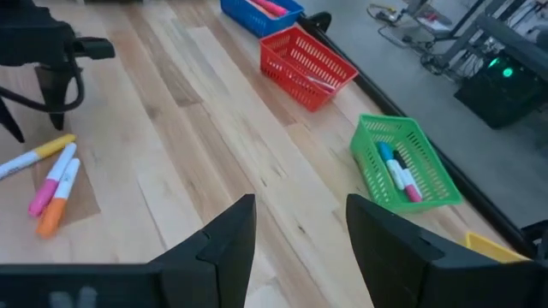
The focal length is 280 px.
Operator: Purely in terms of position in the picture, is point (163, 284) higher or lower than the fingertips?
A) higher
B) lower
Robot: B)
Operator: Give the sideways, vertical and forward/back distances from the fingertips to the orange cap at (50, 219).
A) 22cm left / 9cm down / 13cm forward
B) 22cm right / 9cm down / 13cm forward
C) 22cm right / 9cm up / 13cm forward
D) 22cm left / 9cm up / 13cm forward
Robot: A)
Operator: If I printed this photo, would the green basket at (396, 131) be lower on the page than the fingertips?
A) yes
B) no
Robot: B)
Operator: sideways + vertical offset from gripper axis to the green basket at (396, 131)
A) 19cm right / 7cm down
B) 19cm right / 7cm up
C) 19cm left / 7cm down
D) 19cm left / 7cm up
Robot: A)
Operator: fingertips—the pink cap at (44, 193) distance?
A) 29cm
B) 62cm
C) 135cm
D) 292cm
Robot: A)
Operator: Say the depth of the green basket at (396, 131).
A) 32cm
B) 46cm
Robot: B)
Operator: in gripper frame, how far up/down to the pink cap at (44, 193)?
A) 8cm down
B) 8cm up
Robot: A)
